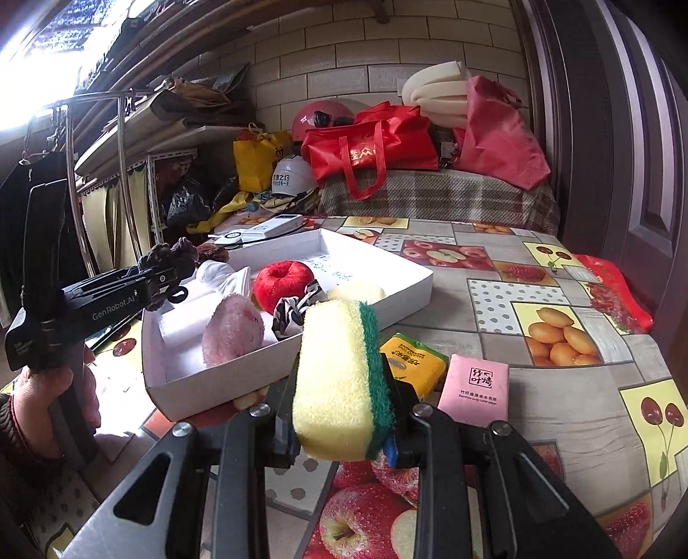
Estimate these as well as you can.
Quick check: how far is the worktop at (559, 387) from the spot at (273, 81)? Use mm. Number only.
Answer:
1419
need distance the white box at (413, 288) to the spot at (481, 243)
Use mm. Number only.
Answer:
316
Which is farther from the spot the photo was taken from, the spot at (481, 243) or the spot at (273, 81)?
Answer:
spot at (273, 81)
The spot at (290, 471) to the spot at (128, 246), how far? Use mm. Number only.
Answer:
1433
